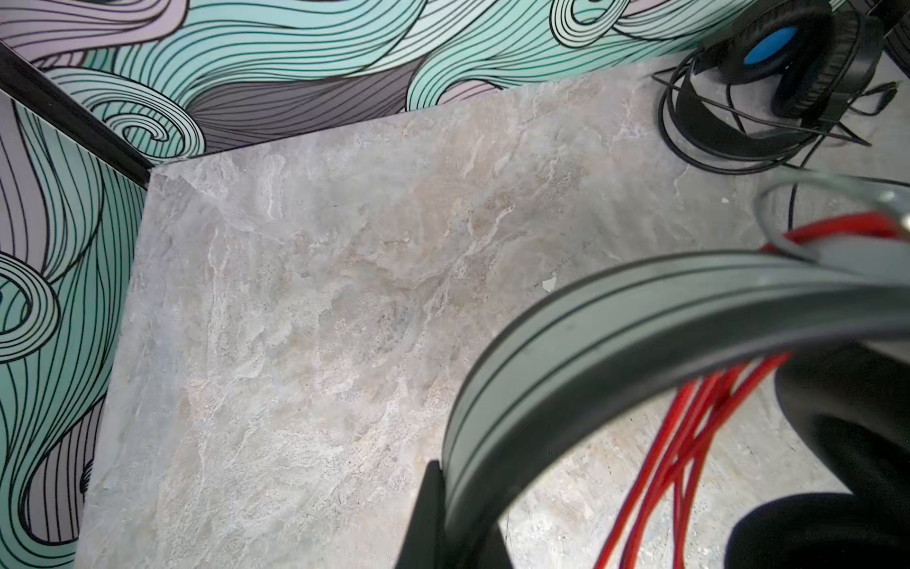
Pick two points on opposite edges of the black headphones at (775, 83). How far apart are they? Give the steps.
Actual size ≈ 17.1 cm
Opposite edges: (731, 24), (815, 138)
Size in the image = √((815 - 731)² + (138 - 24)²) = 142 px
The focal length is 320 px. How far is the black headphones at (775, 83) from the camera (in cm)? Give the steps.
Distance = focal length · actual size / size in the image = 320 · 17.1 / 142 = 38.5 cm
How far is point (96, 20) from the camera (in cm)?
36.9
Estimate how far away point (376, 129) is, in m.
0.50
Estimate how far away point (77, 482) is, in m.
0.39
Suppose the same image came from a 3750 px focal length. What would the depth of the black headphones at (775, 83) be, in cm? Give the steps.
Distance = focal length · actual size / size in the image = 3750 · 17.1 / 142 = 451.6 cm
